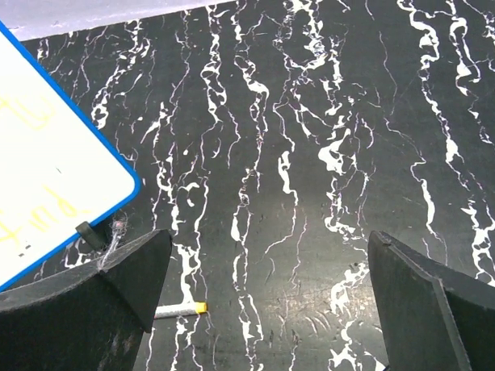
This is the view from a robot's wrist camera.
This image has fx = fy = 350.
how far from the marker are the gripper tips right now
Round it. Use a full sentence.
The straight-line distance between the gripper tips and the marker is 9 inches.

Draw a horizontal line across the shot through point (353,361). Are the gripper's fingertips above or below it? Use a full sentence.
In the shot, the gripper's fingertips are above point (353,361).

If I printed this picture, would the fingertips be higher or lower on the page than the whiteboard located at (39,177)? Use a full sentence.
In the picture, the fingertips appear lower than the whiteboard located at (39,177).

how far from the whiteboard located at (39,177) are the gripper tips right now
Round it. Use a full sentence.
The straight-line distance between the gripper tips and the whiteboard is 12 inches.

